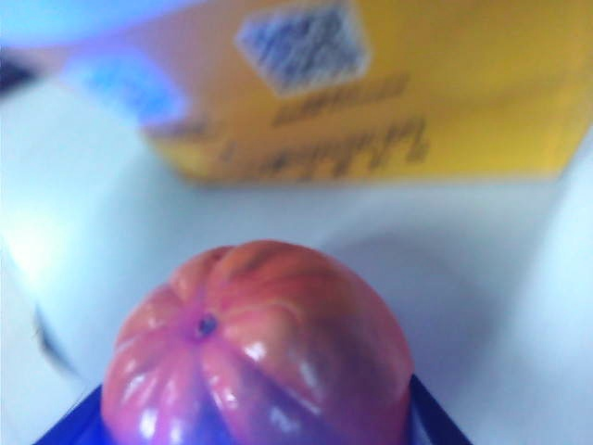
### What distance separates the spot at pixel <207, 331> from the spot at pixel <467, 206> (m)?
It comes to 0.105 m.

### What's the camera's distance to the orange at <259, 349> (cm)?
That's 7.8 cm.

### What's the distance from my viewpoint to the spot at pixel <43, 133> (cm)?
Somewhere near 24.9 cm.

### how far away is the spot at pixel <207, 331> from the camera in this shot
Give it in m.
It's about 0.085 m away.

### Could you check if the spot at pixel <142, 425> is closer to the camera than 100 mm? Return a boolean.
true

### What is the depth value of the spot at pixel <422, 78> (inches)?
Approximately 3.7 in.

